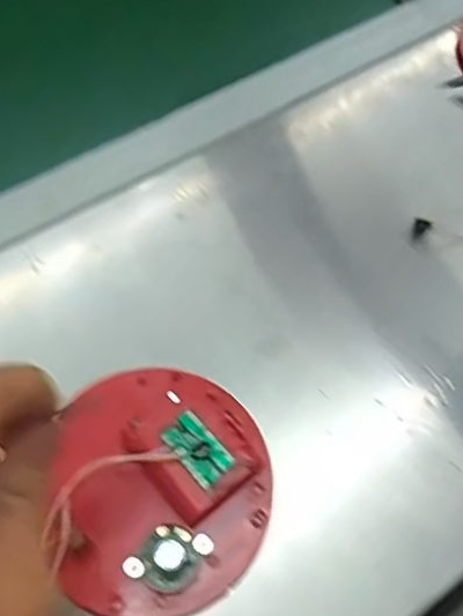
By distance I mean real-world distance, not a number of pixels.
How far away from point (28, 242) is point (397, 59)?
31.3 cm

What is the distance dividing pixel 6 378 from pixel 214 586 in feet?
0.595

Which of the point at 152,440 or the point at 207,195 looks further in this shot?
the point at 207,195

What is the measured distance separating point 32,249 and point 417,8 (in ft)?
1.211

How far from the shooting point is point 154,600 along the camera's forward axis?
32.9 centimetres

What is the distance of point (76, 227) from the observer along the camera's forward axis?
440mm

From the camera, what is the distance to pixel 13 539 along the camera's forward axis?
0.207 m

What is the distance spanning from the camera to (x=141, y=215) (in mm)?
444

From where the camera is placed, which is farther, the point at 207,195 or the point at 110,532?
the point at 207,195

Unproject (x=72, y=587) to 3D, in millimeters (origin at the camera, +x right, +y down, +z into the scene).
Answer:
(-75, 131, 329)

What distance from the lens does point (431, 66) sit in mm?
517

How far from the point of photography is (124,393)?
0.372 meters

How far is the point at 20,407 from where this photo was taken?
20.7 cm

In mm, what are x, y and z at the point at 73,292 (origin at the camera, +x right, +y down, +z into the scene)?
(-96, -9, 416)

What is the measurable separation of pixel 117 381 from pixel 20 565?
0.579 ft

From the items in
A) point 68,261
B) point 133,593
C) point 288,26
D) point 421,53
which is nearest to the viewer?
point 133,593

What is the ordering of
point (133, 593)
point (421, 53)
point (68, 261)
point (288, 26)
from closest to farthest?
1. point (133, 593)
2. point (68, 261)
3. point (421, 53)
4. point (288, 26)

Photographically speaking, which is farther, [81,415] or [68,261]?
[68,261]

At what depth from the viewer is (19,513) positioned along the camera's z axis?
0.214m

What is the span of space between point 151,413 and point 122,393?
0.028 meters

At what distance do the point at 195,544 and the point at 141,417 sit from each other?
6.6 centimetres

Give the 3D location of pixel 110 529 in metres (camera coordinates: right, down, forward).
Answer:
(-0.060, 0.109, 0.344)

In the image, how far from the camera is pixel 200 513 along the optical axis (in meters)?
0.339
